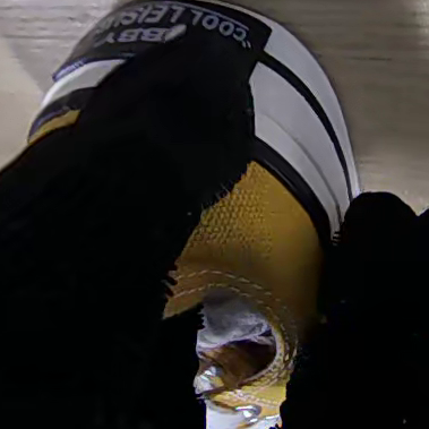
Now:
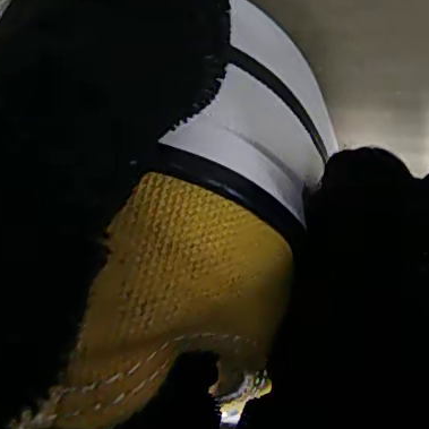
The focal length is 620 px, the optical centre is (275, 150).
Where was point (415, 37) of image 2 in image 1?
out of view
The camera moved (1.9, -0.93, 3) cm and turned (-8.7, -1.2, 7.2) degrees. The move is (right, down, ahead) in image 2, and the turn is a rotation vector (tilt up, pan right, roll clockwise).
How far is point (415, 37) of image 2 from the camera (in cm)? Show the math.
Same point in image 1: out of view, so can't triangulate
Estimated depth ≈ 11.3 cm
